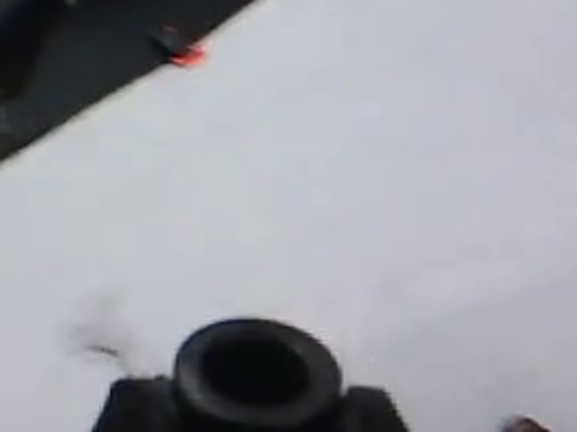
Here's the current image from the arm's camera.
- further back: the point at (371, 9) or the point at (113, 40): point at (113, 40)
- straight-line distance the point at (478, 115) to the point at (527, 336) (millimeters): 153
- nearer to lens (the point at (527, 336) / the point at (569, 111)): point at (527, 336)
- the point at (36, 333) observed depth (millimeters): 560
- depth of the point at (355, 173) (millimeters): 553
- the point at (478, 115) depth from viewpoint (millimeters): 546
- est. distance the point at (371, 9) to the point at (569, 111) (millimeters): 191
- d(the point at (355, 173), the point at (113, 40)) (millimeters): 855
